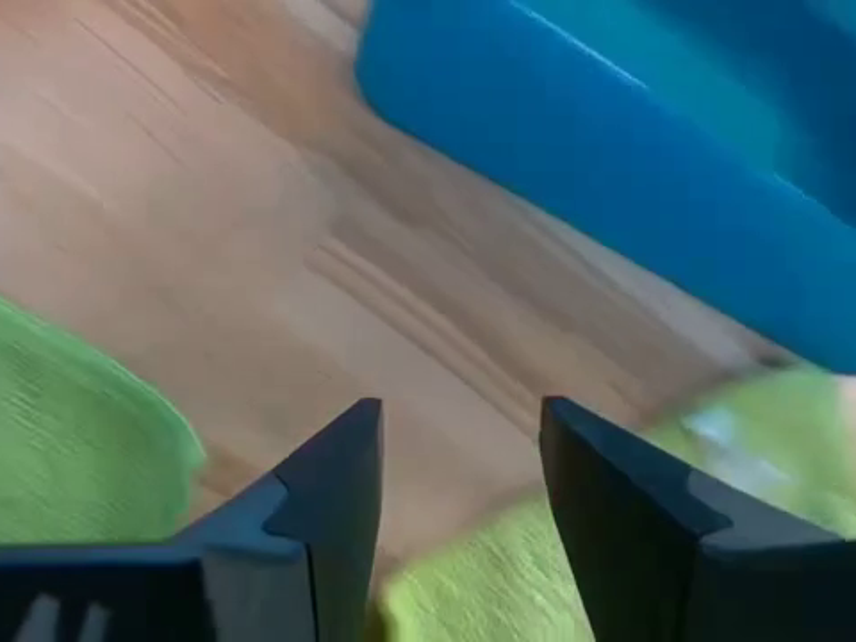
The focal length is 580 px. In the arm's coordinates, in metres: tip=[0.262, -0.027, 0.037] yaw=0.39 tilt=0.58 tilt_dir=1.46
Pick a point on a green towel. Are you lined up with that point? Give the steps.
Green towel: pixel (8, 443)
Spot straight below the gripper: (384, 416)
Error right in the image ≈ -0.088 m
Error up in the image ≈ -0.006 m
Image right, in the arm's axes = (cos(yaw), sin(yaw)) = (cos(0.39), sin(0.39)) = (0.925, 0.380)
Image up, in the arm's axes = (-sin(yaw), cos(yaw)) = (-0.380, 0.925)
Move = error right · image right + error up · image up = -0.088 · (0.925, 0.380) + (-0.006) · (-0.380, 0.925) = (-0.079, -0.039) m
Target = tip + move = (0.262, -0.027) + (-0.079, -0.039) = (0.183, -0.066) m
Length of the move = √((-0.079)² + (-0.039)²) = 0.088 m
Lined up (within 0.02 m)? 0.088 ≥ 0.02, so no
